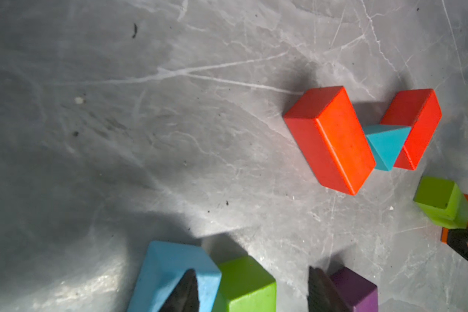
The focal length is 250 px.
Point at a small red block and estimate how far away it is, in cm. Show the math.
Position in the image: (321, 120)
Edge pixels: (307, 91), (359, 188)
Size in the image = √((359 − 307)² + (188 − 91)²) = 110 px
True size ≈ 6.7 cm
Distance from the camera = focal length × true size / size in the image = 250 × 6.7 / 110 = 15.2 cm
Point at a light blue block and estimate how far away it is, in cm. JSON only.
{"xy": [170, 260], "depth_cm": 11.0}
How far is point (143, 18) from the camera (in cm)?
11.4
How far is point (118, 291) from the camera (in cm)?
11.7
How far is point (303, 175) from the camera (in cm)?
17.5
